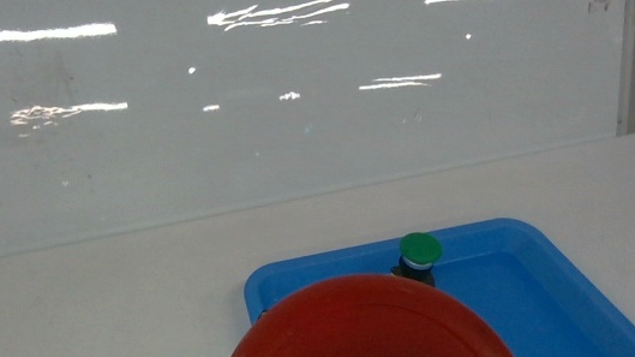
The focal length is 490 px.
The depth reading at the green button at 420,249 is 43.0 cm.
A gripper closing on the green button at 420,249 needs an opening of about 3.7 cm.
